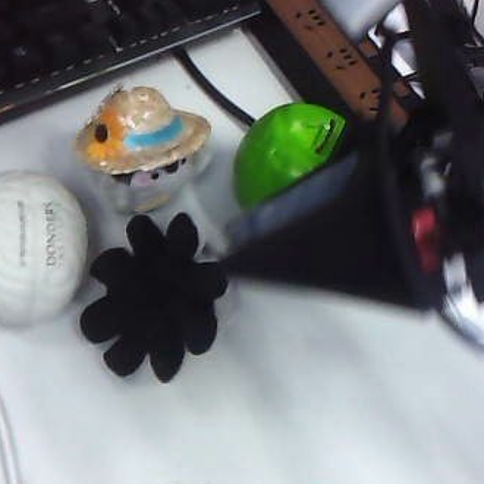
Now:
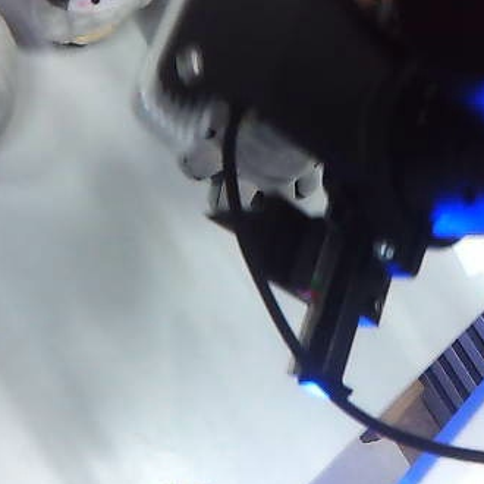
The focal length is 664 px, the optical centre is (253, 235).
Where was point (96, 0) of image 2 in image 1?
[155, 176]
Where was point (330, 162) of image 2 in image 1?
moved
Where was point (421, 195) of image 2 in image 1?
moved
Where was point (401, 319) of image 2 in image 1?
[456, 465]
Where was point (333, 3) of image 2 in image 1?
moved
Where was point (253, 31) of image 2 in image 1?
moved
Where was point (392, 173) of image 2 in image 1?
moved
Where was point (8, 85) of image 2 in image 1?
[78, 258]
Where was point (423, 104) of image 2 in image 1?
moved
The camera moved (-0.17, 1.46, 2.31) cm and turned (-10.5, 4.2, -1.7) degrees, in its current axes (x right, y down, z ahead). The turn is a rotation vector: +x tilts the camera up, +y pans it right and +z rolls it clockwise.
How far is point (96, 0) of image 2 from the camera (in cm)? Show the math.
In image 1: (155, 176)
Lens distortion: small
With the camera's turn undone = (155, 176) rotated by (10.5, -4.2, 1.7) degrees = (104, 44)
Disparity in y = 44 - 0 = 44 px
Pixels from centre = 44 - 235 = -191 px
Depth = (focal length * move down - pixels from centre * move ahead) / disparity = (664 * 1.46 - (-191) * 2.31) / 44 = (969.44 - (-441.21)) / 44 = 1410.65 / 44 = 32.1 cm
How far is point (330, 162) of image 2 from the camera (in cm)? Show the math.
In image 1: it moved, so can't triangulate
Depth: about 20.6 cm
